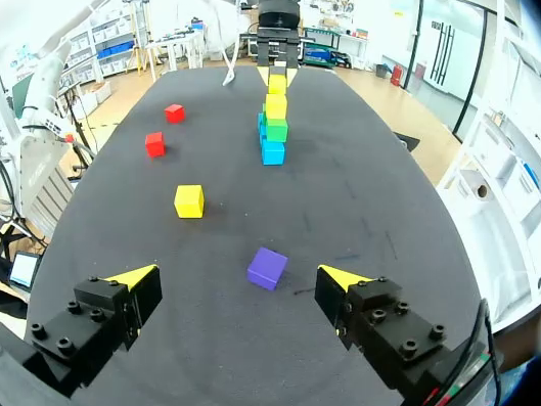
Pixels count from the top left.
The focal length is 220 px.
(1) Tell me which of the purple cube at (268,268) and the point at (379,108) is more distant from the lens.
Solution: Probably the point at (379,108).
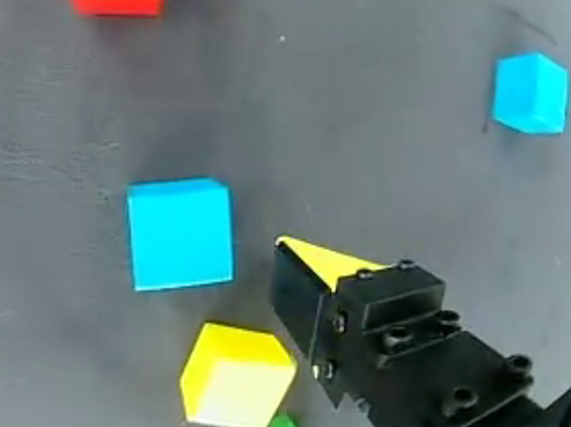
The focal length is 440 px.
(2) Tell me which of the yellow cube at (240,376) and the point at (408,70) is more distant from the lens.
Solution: Probably the point at (408,70).
